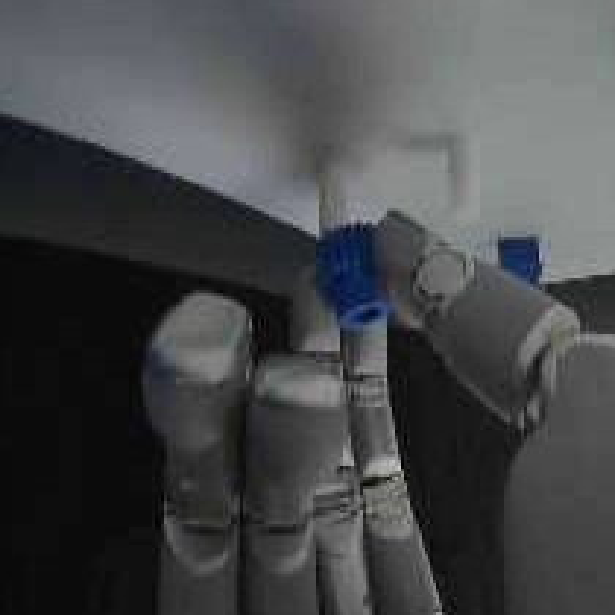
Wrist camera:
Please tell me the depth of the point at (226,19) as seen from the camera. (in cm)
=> 7.9 centimetres.
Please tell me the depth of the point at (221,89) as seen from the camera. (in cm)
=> 9.8 centimetres.
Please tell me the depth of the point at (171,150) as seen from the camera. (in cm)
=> 12.1 centimetres.
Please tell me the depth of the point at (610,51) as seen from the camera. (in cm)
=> 6.5 centimetres.
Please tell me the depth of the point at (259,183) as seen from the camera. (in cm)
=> 13.9 centimetres.
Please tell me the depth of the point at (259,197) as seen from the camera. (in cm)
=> 14.8 centimetres.
